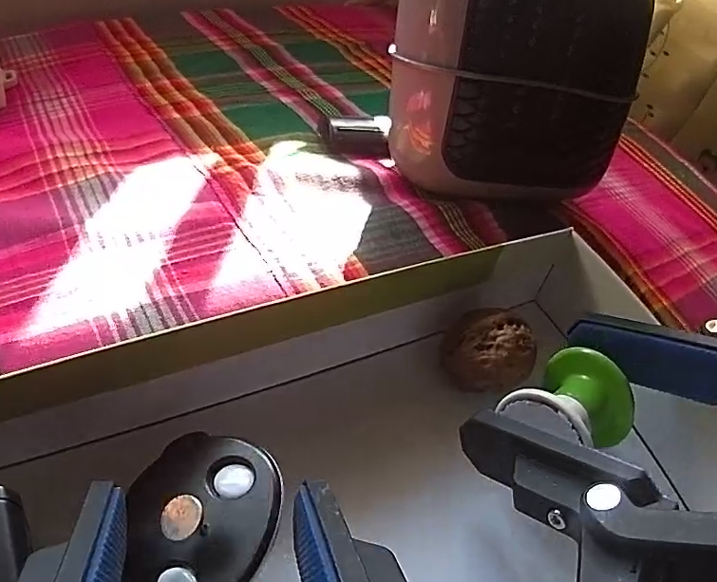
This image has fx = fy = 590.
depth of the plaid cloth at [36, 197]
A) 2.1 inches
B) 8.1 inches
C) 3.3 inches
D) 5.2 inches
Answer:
B
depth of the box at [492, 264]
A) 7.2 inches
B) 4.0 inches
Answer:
A
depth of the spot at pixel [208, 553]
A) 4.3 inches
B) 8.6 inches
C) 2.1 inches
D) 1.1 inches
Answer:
A
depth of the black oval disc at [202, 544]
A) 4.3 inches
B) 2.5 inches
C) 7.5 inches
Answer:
A
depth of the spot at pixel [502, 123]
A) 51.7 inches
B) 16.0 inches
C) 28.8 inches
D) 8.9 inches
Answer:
D
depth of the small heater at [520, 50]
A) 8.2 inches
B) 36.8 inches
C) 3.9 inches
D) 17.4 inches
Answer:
A
